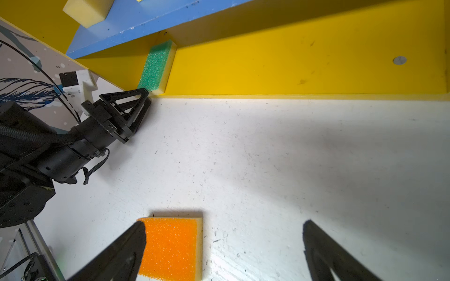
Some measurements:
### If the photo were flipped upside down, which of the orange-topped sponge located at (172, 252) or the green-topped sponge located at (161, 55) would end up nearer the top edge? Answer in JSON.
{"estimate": "the orange-topped sponge"}

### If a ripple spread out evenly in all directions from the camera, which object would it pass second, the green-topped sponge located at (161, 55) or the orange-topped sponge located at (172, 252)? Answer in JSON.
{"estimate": "the green-topped sponge"}

